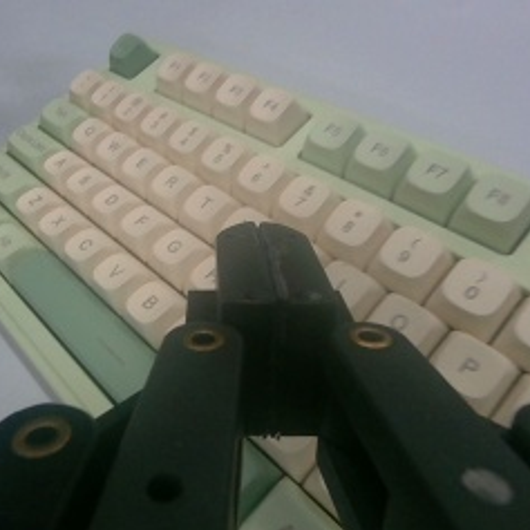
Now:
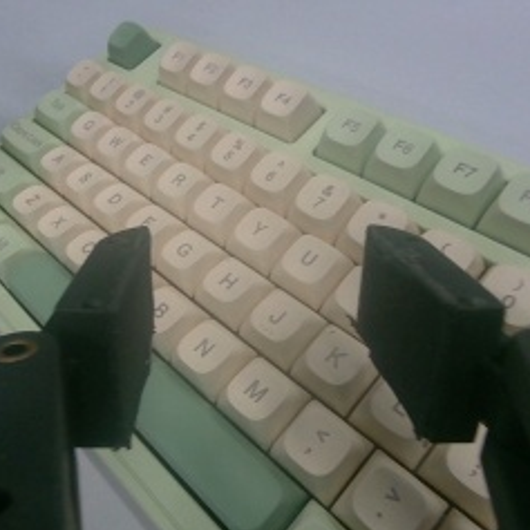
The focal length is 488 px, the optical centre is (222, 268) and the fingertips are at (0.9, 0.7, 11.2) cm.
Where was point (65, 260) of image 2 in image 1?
[64, 256]
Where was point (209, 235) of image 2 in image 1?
[198, 233]
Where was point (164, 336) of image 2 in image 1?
[152, 326]
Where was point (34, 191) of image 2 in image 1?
[37, 192]
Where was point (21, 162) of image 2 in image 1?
[25, 166]
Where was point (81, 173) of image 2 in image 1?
[81, 175]
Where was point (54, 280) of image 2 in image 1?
[54, 275]
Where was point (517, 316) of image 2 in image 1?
[479, 306]
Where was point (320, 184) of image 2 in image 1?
[302, 185]
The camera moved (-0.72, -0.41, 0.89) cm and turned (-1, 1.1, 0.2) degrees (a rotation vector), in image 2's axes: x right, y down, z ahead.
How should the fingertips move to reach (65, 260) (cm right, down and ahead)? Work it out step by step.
In image 1: (64, 256)
Lens distortion: small
Without the rotation = (64, 256) rotated by (1, -1.1, -0.2) degrees = (53, 248)
Disparity in x = 53 - 65 = -12 px
Pixels from centre = 53 - 222 = -169 px
Depth = (focal length * move right - pixels from centre * move ahead) / disparity = (488 * (-0.72) - (-169) * 0.89) / (-12) = (-351.36 - (-150.41)) / (-12) = -200.95 / (-12) = 16.7 cm
Right of the camera = (x - centre x) * depth / focal length = (65 - 222) * 16.7 / 488 = -5.4 cm
Down from the camera = (y - centre y) * depth / focal length = (260 - 268) * 16.7 / 488 = -0.3 cm
Offset = (right, down, depth) - fingertips = (-5.4, -0.3, 16.7) - (0.9, 0.7, 11.2) = (-6.3, -1.0, 5.5) cm
Would closing now pinch that exact spot? no
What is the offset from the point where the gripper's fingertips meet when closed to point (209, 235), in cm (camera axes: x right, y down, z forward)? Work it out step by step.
In image 1: (198, 233)
Lens distortion: small
Without the rotation = (198, 233) rotated by (1, -1.1, -0.2) degrees = (188, 224)
Disparity in x = 188 - 209 = -21 px
Pixels from centre = 188 - 222 = -34 px
Depth = (focal length * move right - pixels from centre * move ahead) / disparity = (488 * (-0.72) - (-34) * 0.89) / (-21) = (-351.36 - (-30.26)) / (-21) = -321.1 / (-21) = 15.3 cm
Right of the camera = (x - centre x) * depth / focal length = (209 - 222) * 15.3 / 488 = -0.4 cm
Down from the camera = (y - centre y) * depth / focal length = (235 - 268) * 15.3 / 488 = -1.0 cm
Offset = (right, down, depth) - fingertips = (-0.4, -1.0, 15.3) - (0.9, 0.7, 11.2) = (-1.3, -1.7, 4.1) cm
Would closing now pinch that exact spot? no
